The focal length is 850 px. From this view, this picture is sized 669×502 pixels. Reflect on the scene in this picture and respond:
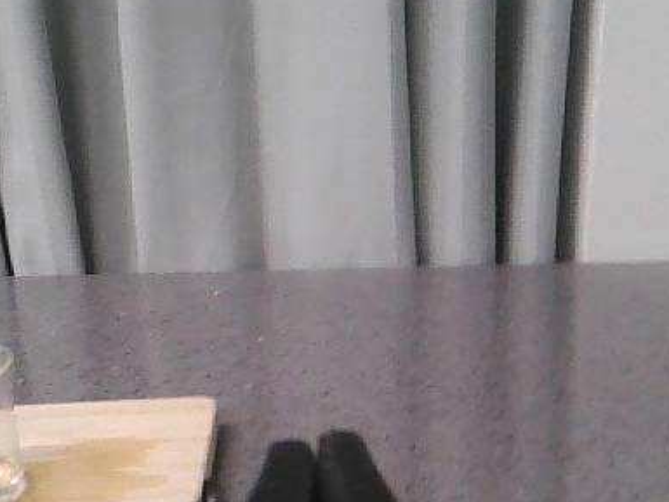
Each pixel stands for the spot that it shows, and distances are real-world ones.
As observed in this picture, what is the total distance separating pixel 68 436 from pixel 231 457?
0.08 m

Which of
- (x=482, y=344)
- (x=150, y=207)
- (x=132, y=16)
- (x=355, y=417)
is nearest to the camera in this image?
(x=355, y=417)

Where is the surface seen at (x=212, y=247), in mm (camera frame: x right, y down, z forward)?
(-110, -3, 766)

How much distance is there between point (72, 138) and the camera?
751 mm

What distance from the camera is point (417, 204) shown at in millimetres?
767

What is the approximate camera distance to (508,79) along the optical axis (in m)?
0.75

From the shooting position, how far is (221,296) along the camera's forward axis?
695 millimetres

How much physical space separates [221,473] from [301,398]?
3.67 inches

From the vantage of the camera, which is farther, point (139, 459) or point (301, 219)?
point (301, 219)

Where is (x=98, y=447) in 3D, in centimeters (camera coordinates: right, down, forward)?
(-11.3, 9.4, 40.6)

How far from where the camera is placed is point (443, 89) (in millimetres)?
734

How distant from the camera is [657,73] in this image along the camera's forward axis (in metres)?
0.73

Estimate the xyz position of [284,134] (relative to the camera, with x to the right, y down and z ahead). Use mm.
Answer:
(-45, -103, 752)

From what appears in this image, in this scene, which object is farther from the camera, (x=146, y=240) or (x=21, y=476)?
(x=146, y=240)

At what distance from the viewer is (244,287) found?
2.346ft

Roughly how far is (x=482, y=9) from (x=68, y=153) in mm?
377

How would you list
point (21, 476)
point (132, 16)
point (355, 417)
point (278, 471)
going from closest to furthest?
point (278, 471) → point (21, 476) → point (355, 417) → point (132, 16)

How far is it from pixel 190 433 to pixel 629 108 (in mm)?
501

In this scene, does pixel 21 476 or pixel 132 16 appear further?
pixel 132 16

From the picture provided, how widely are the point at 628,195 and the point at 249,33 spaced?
0.36m

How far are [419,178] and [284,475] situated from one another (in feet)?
2.21

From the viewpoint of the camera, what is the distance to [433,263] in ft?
2.55

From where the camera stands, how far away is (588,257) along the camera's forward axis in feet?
2.53
